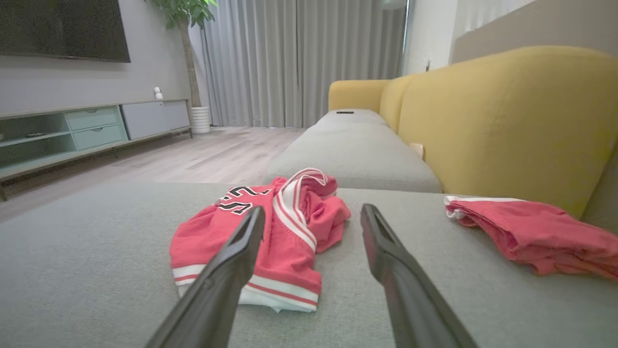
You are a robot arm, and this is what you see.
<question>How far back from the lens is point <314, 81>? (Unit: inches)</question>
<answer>About 142.3 in.</answer>
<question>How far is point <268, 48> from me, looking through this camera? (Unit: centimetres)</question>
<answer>About 354.0 cm.</answer>
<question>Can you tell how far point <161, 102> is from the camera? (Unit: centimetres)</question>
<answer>About 251.7 cm.</answer>
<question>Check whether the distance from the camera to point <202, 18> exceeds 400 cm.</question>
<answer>No.</answer>
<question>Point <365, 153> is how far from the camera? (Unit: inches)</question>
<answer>About 32.6 in.</answer>
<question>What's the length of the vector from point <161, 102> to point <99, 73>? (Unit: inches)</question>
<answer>About 22.1 in.</answer>
